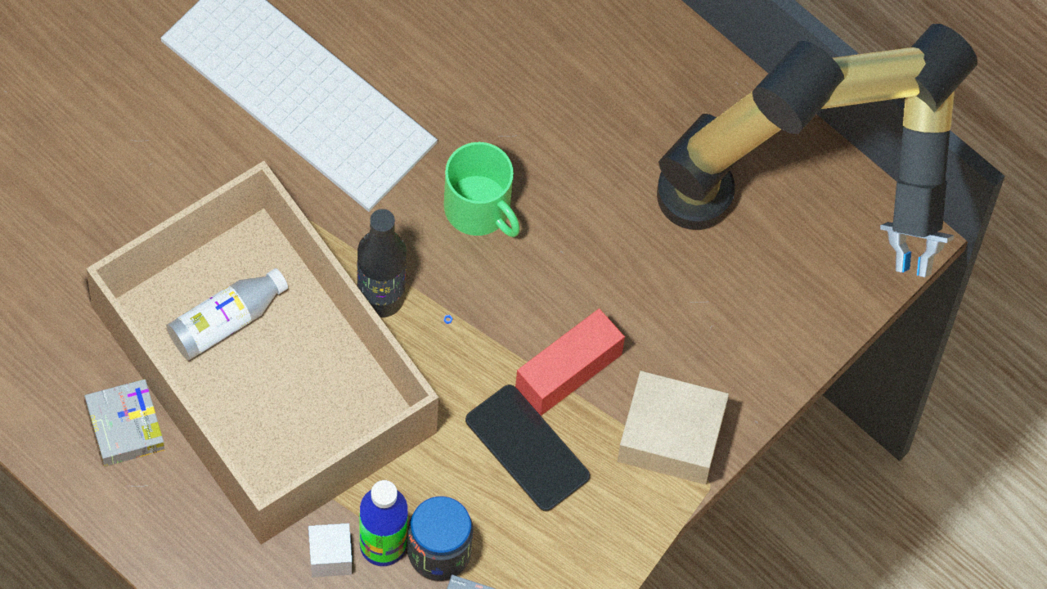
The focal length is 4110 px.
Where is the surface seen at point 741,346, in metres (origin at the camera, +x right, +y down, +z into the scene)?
(0.272, 0.065, 5.131)

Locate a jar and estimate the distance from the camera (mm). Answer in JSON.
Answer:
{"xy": [440, 538], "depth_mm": 4910}

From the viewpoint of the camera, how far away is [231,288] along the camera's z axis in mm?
5081

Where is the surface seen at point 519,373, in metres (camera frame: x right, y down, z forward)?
(-0.005, 0.097, 5.041)

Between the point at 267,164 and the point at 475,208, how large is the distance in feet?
0.867

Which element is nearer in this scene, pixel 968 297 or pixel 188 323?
pixel 188 323

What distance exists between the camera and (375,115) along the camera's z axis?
5.219 meters

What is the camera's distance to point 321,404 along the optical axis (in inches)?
199.81

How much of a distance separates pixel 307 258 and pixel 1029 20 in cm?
153.0

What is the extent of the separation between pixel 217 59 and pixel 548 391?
62.9 centimetres

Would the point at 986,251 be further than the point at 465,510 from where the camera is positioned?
Yes

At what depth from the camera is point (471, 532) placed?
4934 mm

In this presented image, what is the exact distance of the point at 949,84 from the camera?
4.827 m

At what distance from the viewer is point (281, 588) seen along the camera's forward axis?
4.983 metres

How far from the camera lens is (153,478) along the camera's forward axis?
5032mm

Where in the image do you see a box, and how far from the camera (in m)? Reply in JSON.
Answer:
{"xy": [672, 427], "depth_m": 5.021}

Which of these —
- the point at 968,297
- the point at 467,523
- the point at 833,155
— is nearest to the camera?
the point at 467,523

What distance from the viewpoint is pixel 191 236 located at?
5105 mm

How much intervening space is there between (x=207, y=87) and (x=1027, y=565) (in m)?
1.429
